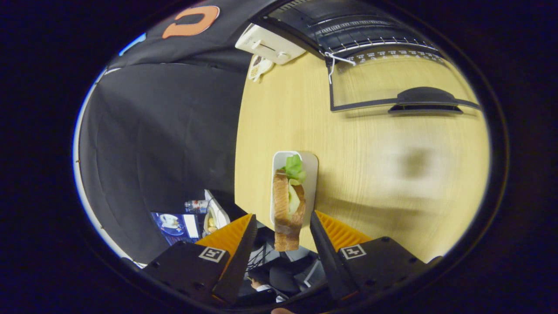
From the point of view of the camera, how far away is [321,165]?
0.240 metres

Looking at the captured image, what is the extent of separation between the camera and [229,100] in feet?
2.606

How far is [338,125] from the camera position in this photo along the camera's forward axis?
22.1cm

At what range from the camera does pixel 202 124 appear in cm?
75.5

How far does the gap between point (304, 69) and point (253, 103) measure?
232 mm

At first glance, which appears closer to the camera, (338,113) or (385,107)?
(385,107)

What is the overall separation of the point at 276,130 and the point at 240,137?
0.712 ft

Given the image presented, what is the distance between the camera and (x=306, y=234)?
239 mm

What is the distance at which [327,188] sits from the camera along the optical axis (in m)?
0.226

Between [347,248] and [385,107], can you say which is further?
[385,107]

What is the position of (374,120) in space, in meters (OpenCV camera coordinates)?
(0.139, -0.068, 0.173)

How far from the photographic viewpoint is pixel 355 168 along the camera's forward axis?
0.630 feet

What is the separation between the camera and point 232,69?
0.649m

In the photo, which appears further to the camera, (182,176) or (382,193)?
(182,176)

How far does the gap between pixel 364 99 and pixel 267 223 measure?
401 millimetres

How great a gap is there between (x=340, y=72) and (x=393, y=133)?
0.552 feet

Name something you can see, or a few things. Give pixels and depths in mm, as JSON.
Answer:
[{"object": "pale wooden tabletop", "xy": [370, 174], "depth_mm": 173}, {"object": "small white oblong tray", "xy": [311, 174], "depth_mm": 229}]

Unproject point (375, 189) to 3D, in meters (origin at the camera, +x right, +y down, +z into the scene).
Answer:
(0.131, 0.050, 0.165)
